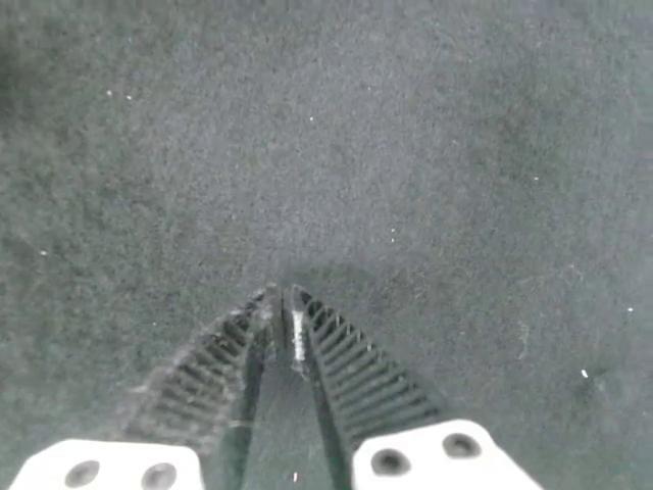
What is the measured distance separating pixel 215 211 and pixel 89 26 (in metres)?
0.056

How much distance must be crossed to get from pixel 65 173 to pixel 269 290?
2.34 inches

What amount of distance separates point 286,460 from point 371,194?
0.083 metres

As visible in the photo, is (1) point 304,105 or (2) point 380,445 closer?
(2) point 380,445

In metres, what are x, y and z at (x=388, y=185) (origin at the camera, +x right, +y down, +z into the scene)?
(0.017, -0.019, 0.141)

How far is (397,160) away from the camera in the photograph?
0.469 ft

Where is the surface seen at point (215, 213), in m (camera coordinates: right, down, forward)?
(-0.032, -0.009, 0.127)

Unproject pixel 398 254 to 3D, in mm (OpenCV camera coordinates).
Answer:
(20, 3, 144)

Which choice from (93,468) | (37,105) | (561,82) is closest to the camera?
(93,468)

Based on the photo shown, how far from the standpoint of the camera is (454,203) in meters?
0.149

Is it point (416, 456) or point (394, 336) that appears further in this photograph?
point (394, 336)

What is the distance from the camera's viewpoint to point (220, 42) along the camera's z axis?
126 mm

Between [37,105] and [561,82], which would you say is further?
[561,82]

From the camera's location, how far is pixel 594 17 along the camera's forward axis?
0.163 metres

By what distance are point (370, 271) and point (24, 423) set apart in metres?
0.099

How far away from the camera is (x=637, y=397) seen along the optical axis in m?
0.174

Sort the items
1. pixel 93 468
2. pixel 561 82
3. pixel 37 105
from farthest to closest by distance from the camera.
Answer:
pixel 561 82
pixel 37 105
pixel 93 468

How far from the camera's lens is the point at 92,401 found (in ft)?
0.391

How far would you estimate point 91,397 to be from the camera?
0.391ft

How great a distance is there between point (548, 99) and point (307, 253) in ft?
0.328

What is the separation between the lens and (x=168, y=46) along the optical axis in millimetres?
122

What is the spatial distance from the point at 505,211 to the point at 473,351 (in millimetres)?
48

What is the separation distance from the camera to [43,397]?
11.6 cm
